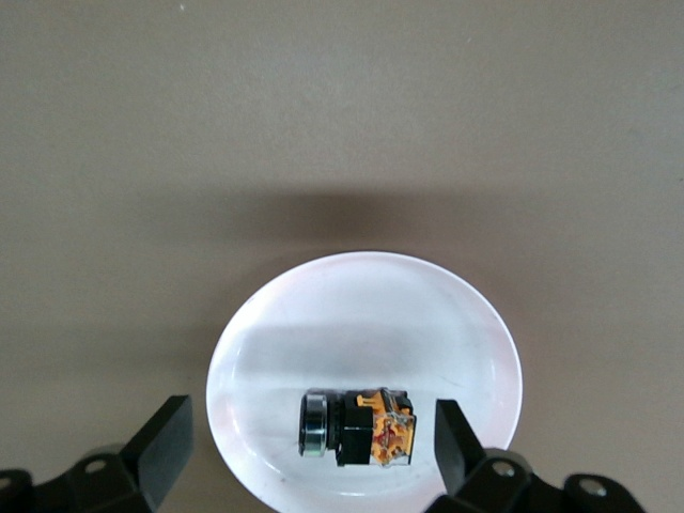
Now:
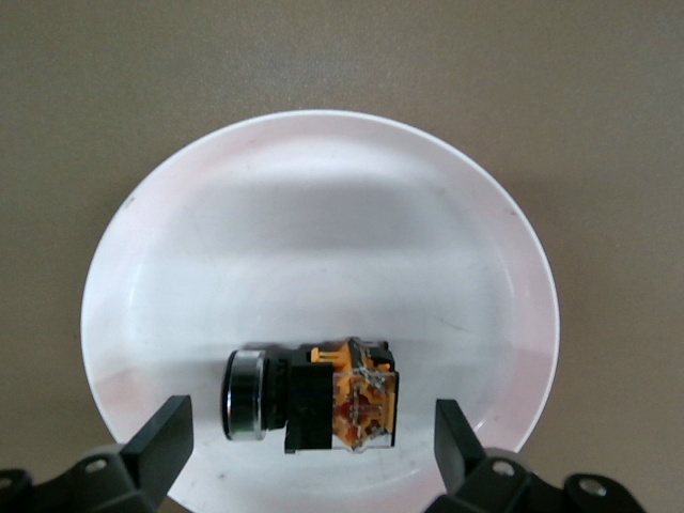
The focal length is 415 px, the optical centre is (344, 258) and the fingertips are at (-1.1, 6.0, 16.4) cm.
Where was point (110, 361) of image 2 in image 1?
[220, 397]
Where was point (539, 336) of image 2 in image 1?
[508, 394]
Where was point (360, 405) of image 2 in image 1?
[389, 436]
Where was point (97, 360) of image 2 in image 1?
[213, 397]
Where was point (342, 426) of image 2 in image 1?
[377, 449]
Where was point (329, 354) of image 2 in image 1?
[369, 400]
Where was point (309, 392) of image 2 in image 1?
[357, 427]
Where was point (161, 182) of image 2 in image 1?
[268, 287]
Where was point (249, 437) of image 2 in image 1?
[315, 455]
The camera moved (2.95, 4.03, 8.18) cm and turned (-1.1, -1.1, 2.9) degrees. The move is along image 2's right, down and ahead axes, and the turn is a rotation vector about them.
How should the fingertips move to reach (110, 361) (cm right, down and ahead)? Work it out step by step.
Match in image 1: (220, 397)
Lens distortion: small
Corrected for the turn = (220, 397) rotated by (1.1, 1.1, -2.9) degrees = (236, 393)
Disparity in x = 236 - 110 = 126 px
Pixels from centre = 236 - 344 = -108 px
Depth = (focal length × move right - pixels from centre × move ahead) / disparity = (415 × 2.95 - (-108) × 8.18) / 126 = (1224.25 - (-883.44)) / 126 = 2107.69 / 126 = 16.7 cm
Right of the camera = (x - centre x) × depth / focal length = (110 - 344) × 16.7 / 415 = -9.4 cm
Down from the camera = (y - centre y) × depth / focal length = (361 - 258) × 16.7 / 415 = 4.1 cm
Offset = (right, down, depth) - fingertips = (-9.4, 4.1, 16.7) - (-1.1, 6.0, 16.4) = (-8.3, -1.9, 0.3) cm
Between the fingers? no
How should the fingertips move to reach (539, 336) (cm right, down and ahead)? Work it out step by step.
Match in image 1: (508, 394)
Lens distortion: small
Corrected for the turn = (508, 394) rotated by (1.1, 1.1, -2.9) degrees = (523, 378)
Disparity in y = 378 - 336 = 42 px
Pixels from centre = 378 - 258 = 120 px
Depth = (focal length × move down - pixels from centre × move ahead) / disparity = (415 × 4.03 - 120 × 8.18) / 42 = (1672.45 - 981.6) / 42 = 690.85 / 42 = 16.4 cm
Right of the camera = (x - centre x) × depth / focal length = (539 - 344) × 16.4 / 415 = 7.7 cm
Down from the camera = (y - centre y) × depth / focal length = (336 - 258) × 16.4 / 415 = 3.1 cm
Offset = (right, down, depth) - fingertips = (7.7, 3.1, 16.4) - (-1.1, 6.0, 16.4) = (8.8, -2.9, 0.0) cm
Between the fingers? no
